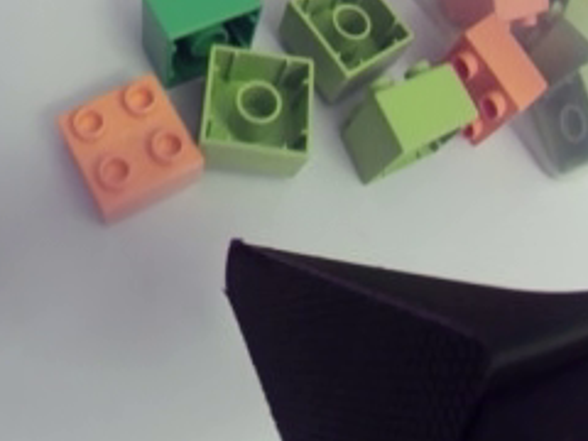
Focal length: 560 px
The point at (x=317, y=23) is at a depth of 18.3 cm.
The point at (x=57, y=86) is at a depth of 16.5 cm.
The point at (x=158, y=236) is at a depth of 16.3 cm.
